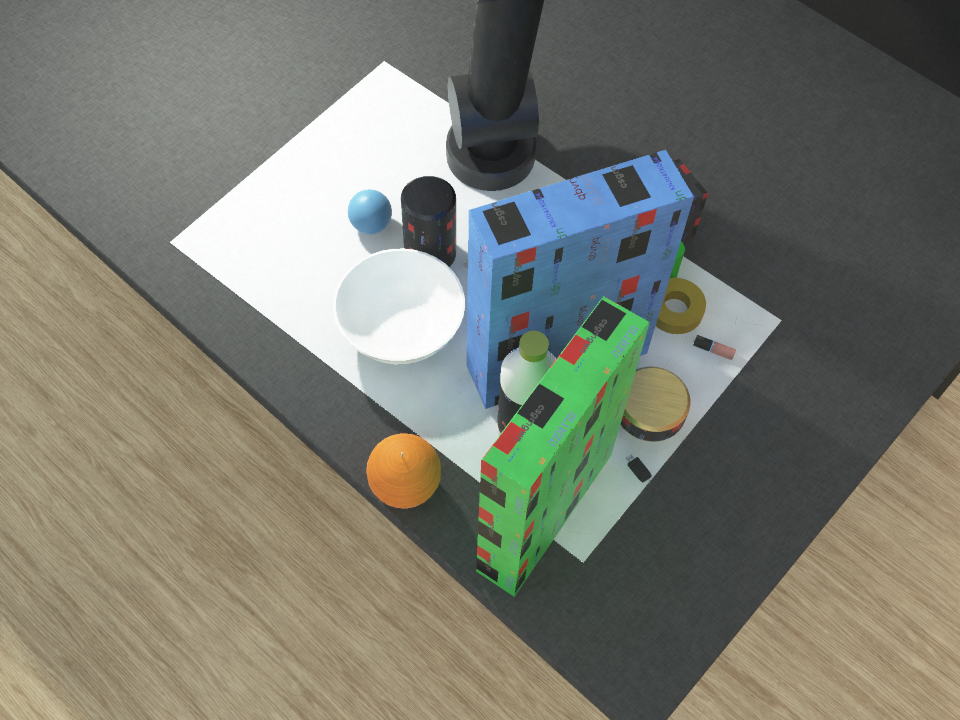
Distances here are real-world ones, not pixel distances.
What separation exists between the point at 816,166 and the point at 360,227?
0.620 m

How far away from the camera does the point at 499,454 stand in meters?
0.984

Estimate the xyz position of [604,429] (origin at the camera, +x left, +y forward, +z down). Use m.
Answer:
(-0.127, 1.160, 0.071)

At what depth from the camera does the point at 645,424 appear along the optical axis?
129.6 cm

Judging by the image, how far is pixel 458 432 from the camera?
4.350 feet

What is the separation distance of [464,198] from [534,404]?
1.802 ft

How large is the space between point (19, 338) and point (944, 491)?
1.686 m

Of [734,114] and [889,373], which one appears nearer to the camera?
[889,373]

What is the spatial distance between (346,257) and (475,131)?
22.8 cm

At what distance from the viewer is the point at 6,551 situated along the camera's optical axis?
189.4cm

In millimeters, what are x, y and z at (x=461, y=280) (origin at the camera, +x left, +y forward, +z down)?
(23, 1429, -100)

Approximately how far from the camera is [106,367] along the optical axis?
2.066m

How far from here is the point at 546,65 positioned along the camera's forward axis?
1.609m

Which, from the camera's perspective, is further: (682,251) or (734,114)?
(734,114)

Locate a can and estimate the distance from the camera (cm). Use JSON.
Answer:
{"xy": [430, 217], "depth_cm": 132.7}

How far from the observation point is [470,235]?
44.21 inches

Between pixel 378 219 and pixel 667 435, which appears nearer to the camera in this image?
pixel 667 435

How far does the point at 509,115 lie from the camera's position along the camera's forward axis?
4.580 feet
